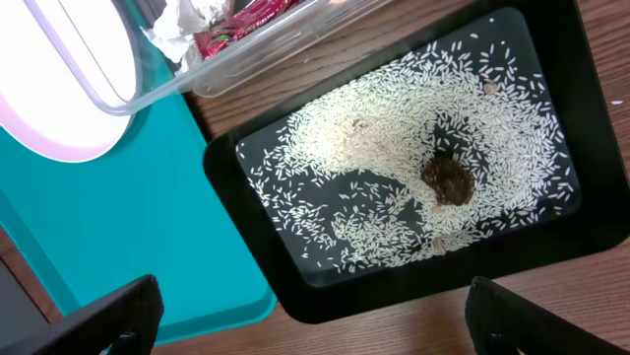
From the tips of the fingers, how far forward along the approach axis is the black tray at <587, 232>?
The remaining forward travel before the fingers are even with the black tray at <587, 232> is 13.2 centimeters.
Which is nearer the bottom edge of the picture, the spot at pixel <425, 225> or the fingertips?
The fingertips are closer to the bottom edge than the spot at pixel <425, 225>.
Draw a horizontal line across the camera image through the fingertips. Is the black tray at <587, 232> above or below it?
The black tray at <587, 232> appears above the fingertips in the camera image.
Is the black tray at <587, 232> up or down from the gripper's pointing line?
In the gripper's frame, the vertical direction toward the black tray at <587, 232> is down.
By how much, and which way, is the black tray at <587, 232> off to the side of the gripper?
I need to move sideways to line up with the black tray at <587, 232>, and the move is 21.0 centimeters to the right.
